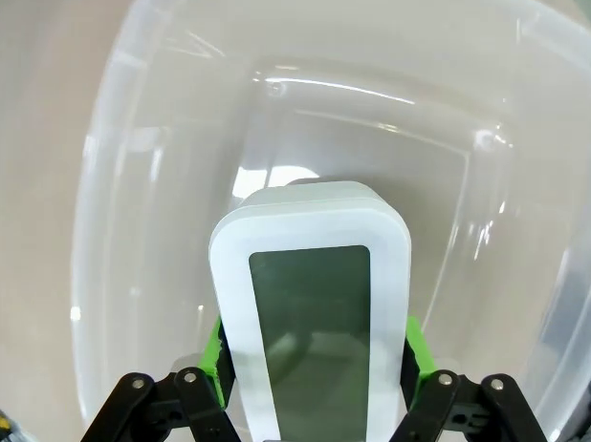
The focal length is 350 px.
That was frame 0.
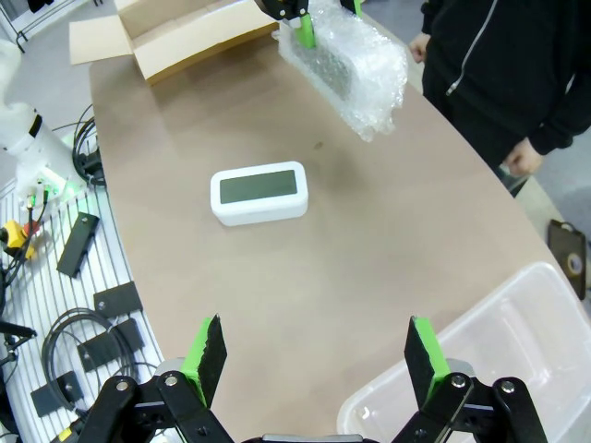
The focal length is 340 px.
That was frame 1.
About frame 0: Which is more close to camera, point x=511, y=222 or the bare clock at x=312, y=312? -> the bare clock at x=312, y=312
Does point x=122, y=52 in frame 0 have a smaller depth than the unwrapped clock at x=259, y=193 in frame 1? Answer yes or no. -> yes
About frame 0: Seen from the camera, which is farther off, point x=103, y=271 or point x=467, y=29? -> point x=103, y=271
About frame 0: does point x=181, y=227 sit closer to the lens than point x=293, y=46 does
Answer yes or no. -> no
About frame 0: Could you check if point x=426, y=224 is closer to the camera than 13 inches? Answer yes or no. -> yes
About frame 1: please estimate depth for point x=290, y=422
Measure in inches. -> approx. 13.4 inches
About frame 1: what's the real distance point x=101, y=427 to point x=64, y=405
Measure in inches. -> approx. 23.5 inches
